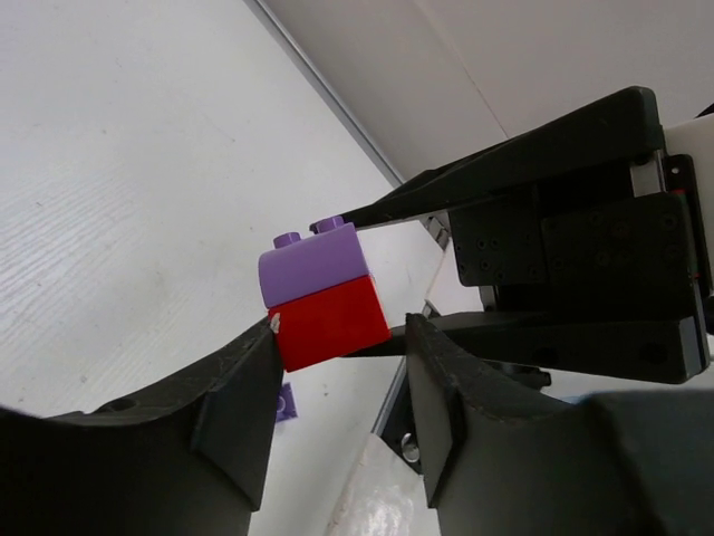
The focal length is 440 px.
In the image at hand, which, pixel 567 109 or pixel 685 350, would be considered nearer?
pixel 685 350

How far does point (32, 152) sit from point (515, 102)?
21.12 inches

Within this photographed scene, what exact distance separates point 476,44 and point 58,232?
0.51 m

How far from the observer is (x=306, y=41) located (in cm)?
62.9

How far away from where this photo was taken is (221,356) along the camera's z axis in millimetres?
103

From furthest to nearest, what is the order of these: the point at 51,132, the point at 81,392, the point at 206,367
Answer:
the point at 51,132 → the point at 81,392 → the point at 206,367

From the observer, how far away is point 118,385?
0.31m

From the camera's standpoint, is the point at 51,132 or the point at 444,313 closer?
the point at 51,132

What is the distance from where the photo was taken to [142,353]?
327mm

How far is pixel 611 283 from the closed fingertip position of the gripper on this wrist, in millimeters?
100

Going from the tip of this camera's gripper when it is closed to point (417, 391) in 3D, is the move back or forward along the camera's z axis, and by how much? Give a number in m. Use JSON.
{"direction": "back", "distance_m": 0.035}

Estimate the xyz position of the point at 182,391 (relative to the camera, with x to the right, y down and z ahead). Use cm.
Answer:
(-3.4, 2.2, 8.2)

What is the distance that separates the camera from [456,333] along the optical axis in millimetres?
164

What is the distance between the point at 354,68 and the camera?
2.068 feet

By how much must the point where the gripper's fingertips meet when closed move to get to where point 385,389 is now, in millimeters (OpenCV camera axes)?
(34, 112, 340)

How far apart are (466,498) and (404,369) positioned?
0.46m

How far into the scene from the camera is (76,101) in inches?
13.95

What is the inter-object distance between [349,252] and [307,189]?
388 millimetres

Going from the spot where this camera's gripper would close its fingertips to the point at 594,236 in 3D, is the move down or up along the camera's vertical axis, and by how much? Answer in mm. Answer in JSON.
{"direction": "up", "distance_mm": 30}

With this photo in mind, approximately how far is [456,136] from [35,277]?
0.54 metres

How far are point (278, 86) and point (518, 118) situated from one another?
1.052ft

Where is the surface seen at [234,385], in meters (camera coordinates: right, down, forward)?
(-0.027, 0.024, 0.093)

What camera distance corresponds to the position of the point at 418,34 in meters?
0.57

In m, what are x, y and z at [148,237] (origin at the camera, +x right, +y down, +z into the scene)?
(-0.175, -0.031, 0.359)

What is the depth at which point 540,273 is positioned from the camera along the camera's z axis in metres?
0.18

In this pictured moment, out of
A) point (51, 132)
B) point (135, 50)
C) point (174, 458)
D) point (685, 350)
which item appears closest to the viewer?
point (174, 458)
